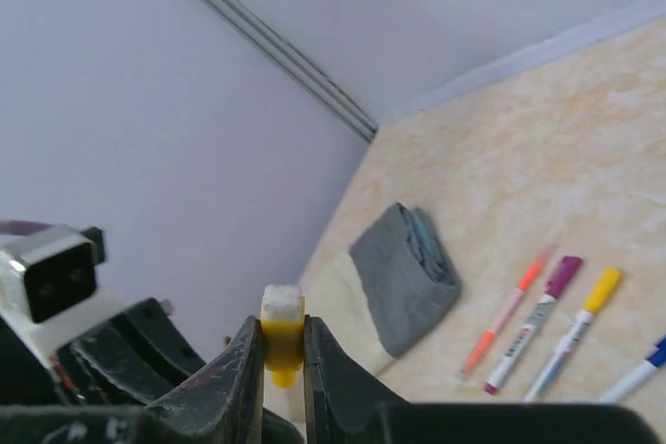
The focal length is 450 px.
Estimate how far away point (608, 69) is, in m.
0.478
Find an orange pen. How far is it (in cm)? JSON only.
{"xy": [514, 300], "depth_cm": 41.5}
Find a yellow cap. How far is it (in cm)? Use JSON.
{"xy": [609, 280], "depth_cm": 34.9}
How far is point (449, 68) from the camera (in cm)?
70.8
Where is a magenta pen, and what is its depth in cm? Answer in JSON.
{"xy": [567, 267], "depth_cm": 38.3}
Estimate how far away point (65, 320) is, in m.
0.246
